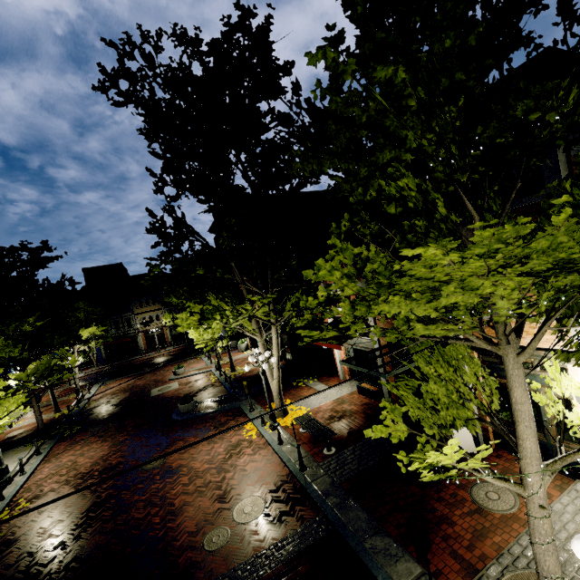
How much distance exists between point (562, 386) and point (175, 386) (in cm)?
2361

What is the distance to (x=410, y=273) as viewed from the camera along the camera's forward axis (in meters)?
3.30

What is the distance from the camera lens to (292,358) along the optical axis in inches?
812

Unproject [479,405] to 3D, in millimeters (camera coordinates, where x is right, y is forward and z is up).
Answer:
(3263, 4984, -1986)

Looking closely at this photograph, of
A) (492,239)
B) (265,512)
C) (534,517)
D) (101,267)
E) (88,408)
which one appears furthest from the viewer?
(101,267)

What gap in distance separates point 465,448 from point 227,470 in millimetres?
8120

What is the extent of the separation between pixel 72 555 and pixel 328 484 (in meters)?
7.65

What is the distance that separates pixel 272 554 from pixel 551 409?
6.96m

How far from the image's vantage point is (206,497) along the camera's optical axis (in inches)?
379

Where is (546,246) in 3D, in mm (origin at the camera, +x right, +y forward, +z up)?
(2535, 2871, 426)

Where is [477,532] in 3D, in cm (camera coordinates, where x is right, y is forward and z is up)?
(416, 644, -538)

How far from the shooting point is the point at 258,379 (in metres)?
20.3

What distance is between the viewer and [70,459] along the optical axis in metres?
14.5

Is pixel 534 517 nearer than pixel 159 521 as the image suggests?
Yes

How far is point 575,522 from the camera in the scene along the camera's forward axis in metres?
6.17

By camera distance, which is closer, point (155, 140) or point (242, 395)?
point (155, 140)

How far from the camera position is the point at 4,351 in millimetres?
11516

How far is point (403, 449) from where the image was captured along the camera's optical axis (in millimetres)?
9688

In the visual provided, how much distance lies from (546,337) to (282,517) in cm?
834

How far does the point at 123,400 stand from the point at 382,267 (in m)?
25.0

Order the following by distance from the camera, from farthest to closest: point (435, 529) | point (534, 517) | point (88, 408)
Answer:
point (88, 408)
point (435, 529)
point (534, 517)

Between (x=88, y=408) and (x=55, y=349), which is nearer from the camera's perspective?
(x=55, y=349)

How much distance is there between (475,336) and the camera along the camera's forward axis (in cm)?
438
